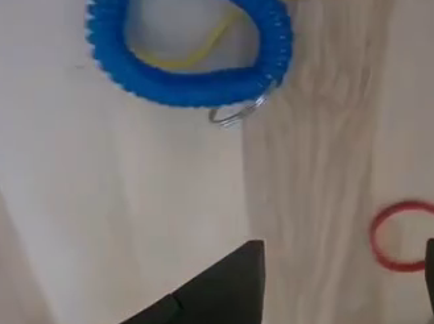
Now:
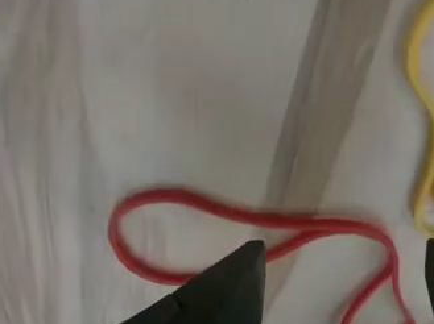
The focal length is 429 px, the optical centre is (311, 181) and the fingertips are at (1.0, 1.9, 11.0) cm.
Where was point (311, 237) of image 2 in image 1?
out of view
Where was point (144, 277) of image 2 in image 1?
[384, 268]
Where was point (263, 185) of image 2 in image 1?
out of view
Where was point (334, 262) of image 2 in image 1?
out of view
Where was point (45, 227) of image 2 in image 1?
[329, 242]
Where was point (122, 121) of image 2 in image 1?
[390, 161]
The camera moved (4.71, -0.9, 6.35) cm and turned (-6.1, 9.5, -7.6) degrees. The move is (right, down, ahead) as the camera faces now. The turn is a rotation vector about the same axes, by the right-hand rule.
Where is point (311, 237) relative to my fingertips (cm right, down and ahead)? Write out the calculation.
Same point in image 1: out of view, so can't triangulate
Depth ≈ 12.9 cm
Right of the camera = (x - centre x) × depth / focal length = (311 - 311) × 12.9 / 429 = 0.0 cm
Down from the camera = (y - centre y) × depth / focal length = (237 - 181) × 12.9 / 429 = 1.7 cm
Offset = (right, down, depth) - fingertips = (0.0, 1.7, 12.9) - (1.0, 1.9, 11.0) = (-1.0, -0.2, 1.9) cm
Between the fingers? no
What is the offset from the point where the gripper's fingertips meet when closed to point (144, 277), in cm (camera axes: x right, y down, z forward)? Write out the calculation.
Same point in image 1: (384, 268)
Lens distortion: small
With the camera's turn undone = (384, 268) rotated by (6.1, -9.5, 7.6) degrees = (303, 224)
Parallax in x = 303 - 144 = 159 px
Pixels from centre = 303 - 311 = -8 px
Depth = (focal length × move right - pixels from centre × move ahead) / parallax = (429 × 4.71 - (-8) × 6.35) / 159 = (2020.59 - (-50.8)) / 159 = 2071.39 / 159 = 13.0 cm
Right of the camera = (x - centre x) × depth / focal length = (144 - 311) × 13.0 / 429 = -5.1 cm
Down from the camera = (y - centre y) × depth / focal length = (277 - 181) × 13.0 / 429 = 2.9 cm
Offset = (right, down, depth) - fingertips = (-5.1, 2.9, 13.0) - (1.0, 1.9, 11.0) = (-6.1, 1.0, 2.0) cm
Between the fingers? no
